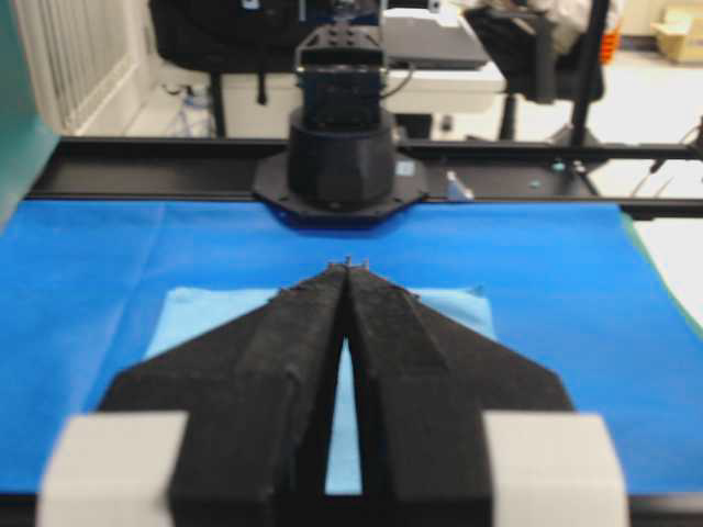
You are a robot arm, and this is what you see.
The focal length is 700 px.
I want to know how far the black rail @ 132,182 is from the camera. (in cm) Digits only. 90.2
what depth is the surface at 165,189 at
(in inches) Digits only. 34.9
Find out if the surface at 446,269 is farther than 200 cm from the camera No.
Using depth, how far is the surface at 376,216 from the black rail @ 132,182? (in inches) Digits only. 13.0
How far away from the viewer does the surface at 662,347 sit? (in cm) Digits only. 10.5
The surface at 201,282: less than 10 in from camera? Yes.
